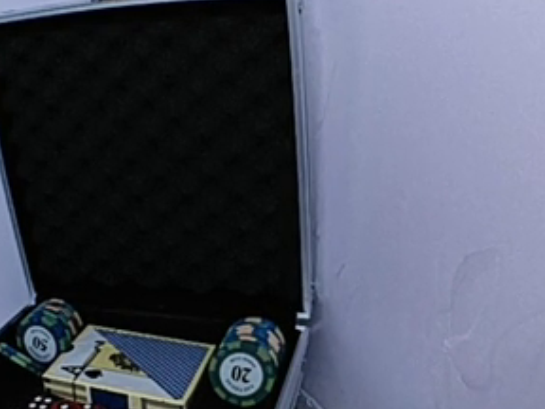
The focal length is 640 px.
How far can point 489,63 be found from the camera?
0.853 feet

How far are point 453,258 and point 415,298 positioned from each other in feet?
0.14

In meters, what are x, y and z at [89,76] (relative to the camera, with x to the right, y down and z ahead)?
(-0.109, -0.079, 0.374)

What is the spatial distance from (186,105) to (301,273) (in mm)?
126

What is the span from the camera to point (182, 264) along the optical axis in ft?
1.37

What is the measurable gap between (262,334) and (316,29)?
0.18m

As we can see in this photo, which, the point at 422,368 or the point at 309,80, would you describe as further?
the point at 309,80

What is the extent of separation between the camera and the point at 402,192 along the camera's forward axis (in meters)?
0.33

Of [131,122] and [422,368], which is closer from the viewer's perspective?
[422,368]

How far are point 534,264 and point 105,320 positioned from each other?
0.916 feet

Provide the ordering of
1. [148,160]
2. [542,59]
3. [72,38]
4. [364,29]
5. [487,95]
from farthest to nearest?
[148,160]
[72,38]
[364,29]
[487,95]
[542,59]

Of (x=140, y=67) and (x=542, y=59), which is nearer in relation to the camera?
(x=542, y=59)

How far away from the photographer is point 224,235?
1.326ft

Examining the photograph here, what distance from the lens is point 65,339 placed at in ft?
1.29

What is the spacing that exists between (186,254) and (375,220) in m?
0.13

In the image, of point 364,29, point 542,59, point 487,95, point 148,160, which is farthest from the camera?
point 148,160

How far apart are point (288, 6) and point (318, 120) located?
8.1 cm

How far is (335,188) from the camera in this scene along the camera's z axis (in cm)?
38.6

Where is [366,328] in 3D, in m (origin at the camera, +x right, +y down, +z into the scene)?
(0.057, 0.074, 0.381)

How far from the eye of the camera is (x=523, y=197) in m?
0.26

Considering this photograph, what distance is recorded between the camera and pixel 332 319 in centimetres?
41.4

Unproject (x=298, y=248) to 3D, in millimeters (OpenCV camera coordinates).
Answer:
(16, 27, 397)

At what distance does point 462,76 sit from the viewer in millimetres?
277
